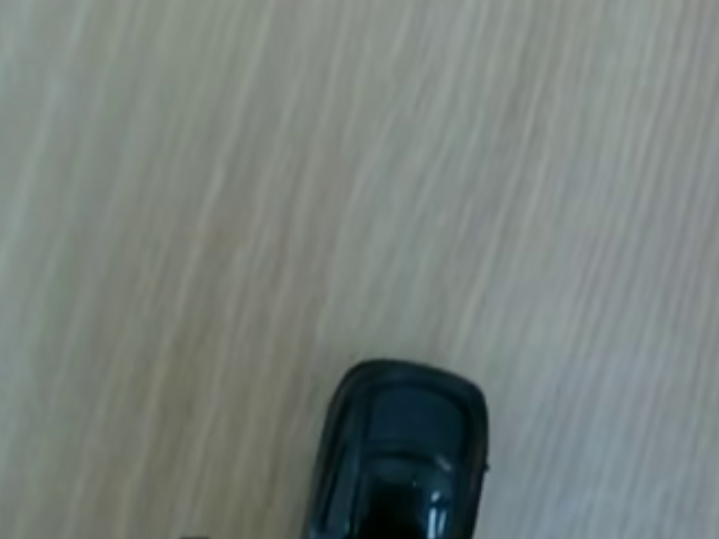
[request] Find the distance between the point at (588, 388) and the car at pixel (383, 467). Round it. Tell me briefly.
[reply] Roughly 5 cm.
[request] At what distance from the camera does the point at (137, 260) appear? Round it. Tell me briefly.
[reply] Looks like 15 cm.
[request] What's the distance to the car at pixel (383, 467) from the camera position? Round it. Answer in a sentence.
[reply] The camera is 13 cm from the car at pixel (383, 467).
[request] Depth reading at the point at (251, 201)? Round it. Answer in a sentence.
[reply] The camera is 16 cm from the point at (251, 201).
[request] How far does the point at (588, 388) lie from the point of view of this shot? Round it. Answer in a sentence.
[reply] The camera is 16 cm from the point at (588, 388).
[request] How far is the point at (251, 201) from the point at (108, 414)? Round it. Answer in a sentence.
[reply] I'd say 5 cm.
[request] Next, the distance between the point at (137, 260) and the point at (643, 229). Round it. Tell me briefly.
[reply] approx 10 cm
